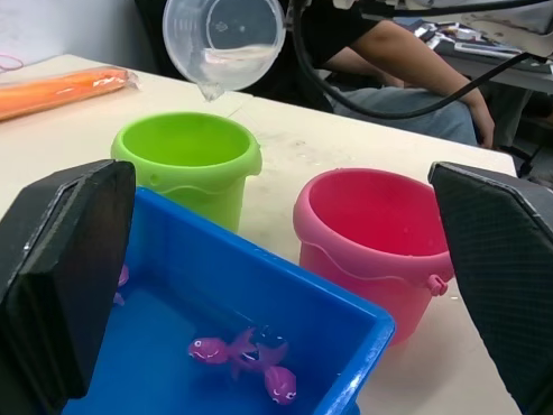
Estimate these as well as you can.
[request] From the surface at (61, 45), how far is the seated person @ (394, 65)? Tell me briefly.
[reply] 65.8 centimetres
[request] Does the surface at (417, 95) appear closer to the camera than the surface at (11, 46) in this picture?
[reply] No.
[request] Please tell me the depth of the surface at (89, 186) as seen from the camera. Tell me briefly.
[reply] 7.1 centimetres from the camera.
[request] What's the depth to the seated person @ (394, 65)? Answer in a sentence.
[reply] It's 92.1 centimetres away.
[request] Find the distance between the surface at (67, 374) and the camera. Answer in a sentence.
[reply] The depth is 6.6 centimetres.
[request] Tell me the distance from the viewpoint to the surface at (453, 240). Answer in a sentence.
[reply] The surface at (453, 240) sits about 9.1 centimetres away.
